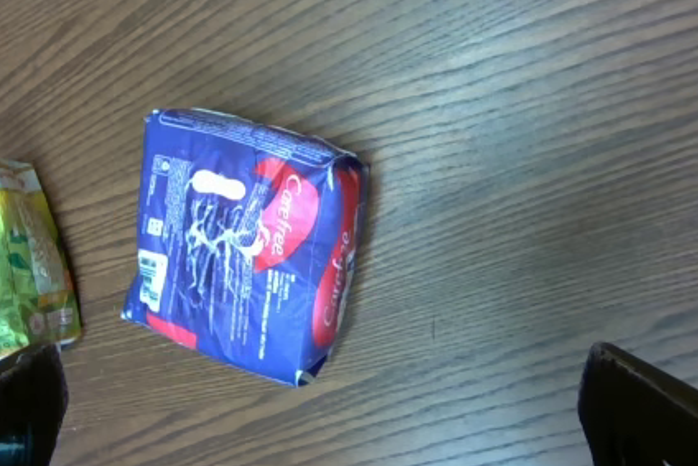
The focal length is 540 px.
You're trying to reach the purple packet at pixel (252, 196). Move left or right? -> Easy: left.
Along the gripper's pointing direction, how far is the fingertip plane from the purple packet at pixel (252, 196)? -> That'd be 16.9 cm.
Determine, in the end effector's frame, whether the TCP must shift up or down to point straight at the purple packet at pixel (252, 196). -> Move the gripper down.
